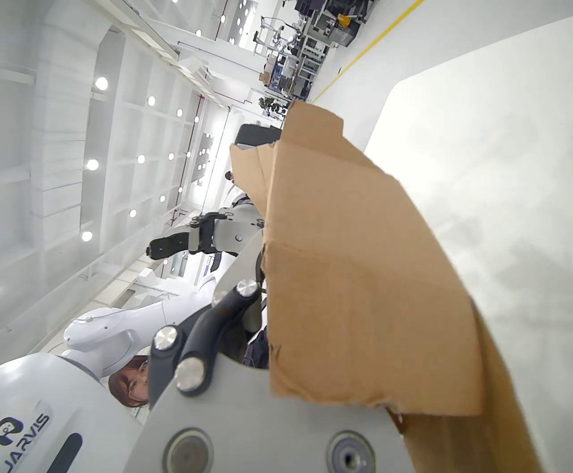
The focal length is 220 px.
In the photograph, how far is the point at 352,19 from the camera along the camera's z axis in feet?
8.458

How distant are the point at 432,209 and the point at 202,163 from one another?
7.311m

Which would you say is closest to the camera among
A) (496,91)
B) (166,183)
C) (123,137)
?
(496,91)

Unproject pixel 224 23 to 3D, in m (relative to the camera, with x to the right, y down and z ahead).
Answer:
(-1.425, -5.052, 5.127)

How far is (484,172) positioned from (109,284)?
6284 mm

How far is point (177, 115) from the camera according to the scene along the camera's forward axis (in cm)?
590.0

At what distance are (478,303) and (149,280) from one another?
596.2 cm

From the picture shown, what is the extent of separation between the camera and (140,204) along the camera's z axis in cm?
554.4

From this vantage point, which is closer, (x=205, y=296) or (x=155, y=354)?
(x=155, y=354)

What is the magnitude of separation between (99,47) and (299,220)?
18.593 ft

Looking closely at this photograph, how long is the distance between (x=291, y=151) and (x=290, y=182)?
0.055 ft

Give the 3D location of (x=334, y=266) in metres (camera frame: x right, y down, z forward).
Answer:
(0.017, 0.014, 0.068)

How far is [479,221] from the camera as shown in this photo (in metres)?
0.233

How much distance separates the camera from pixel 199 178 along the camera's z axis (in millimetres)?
6869

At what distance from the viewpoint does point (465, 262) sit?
0.238 metres

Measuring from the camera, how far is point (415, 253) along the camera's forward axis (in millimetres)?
76

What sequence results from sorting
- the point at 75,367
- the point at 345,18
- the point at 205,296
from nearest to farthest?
the point at 75,367 < the point at 205,296 < the point at 345,18

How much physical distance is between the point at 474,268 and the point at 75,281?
19.096 feet

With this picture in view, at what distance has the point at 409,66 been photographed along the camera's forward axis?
4.814 feet

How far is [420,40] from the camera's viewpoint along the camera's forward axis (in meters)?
1.413

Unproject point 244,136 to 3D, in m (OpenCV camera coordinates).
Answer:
(-0.037, -0.087, 0.214)

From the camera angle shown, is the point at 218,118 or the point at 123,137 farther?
the point at 218,118

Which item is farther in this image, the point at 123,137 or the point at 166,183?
the point at 166,183
